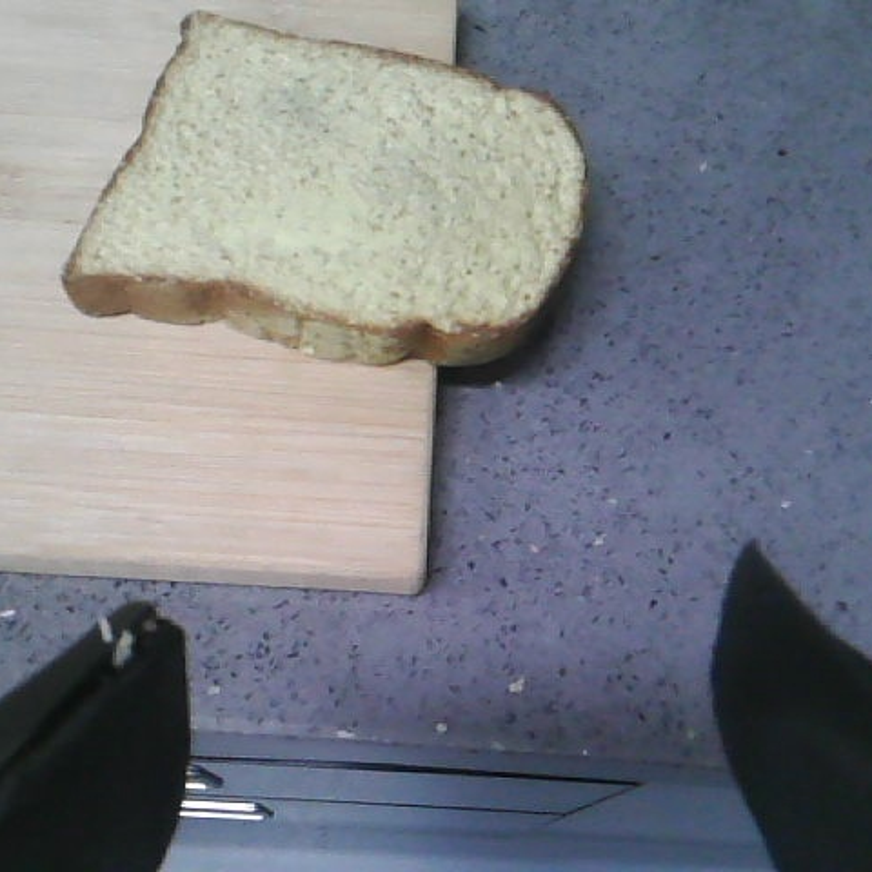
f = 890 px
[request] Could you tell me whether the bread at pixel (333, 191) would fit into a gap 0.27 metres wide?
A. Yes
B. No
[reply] A
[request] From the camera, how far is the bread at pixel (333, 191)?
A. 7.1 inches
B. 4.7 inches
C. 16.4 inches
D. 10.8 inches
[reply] D
